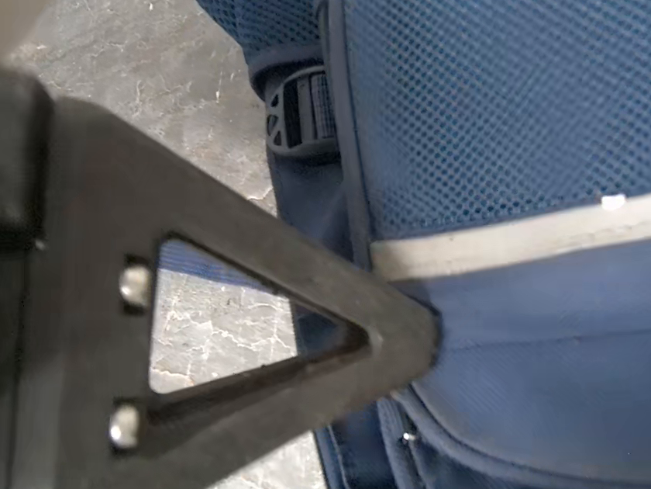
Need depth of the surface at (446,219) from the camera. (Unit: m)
I'd say 0.13 m.
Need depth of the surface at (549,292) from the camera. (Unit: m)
I'd say 0.11 m.
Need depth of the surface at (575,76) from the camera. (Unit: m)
I'd say 0.11 m.
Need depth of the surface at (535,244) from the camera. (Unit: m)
I'd say 0.11 m.
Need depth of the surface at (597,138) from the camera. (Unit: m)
I'd say 0.11 m.
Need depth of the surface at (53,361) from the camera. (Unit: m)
I'd say 0.09 m.
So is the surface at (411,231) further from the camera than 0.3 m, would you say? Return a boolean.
false
